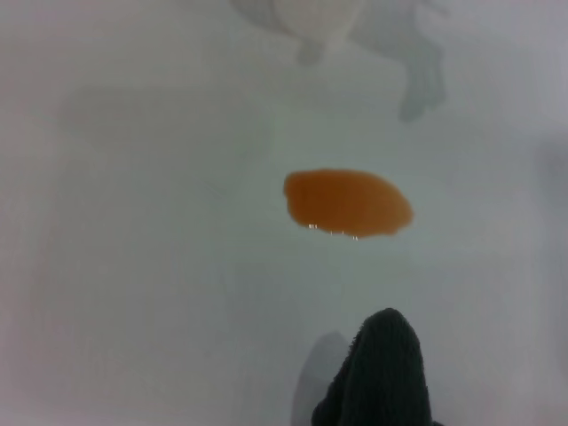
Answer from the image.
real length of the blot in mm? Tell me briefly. About 66 mm, I think.
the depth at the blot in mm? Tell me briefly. About 276 mm.
